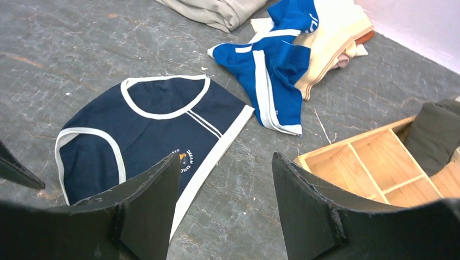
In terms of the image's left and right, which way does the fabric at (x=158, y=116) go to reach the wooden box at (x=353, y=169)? right
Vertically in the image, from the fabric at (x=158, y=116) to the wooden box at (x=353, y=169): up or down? down
